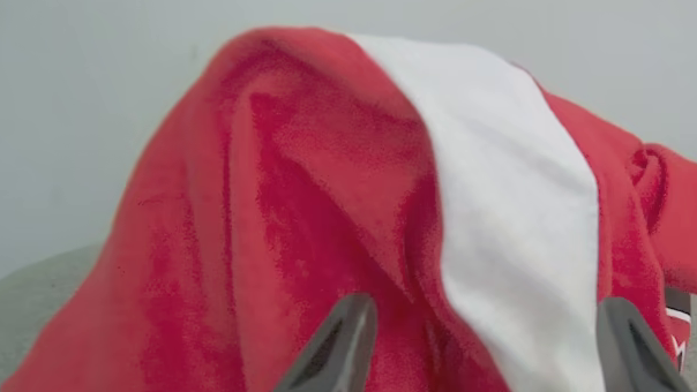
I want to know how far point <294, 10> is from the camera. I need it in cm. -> 38.1 centimeters
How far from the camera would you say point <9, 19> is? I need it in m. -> 0.363 meters
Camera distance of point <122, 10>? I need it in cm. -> 36.9 centimeters
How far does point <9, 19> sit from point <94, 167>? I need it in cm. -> 9.6 centimeters
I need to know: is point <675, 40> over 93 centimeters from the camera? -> No
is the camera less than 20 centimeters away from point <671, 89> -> No
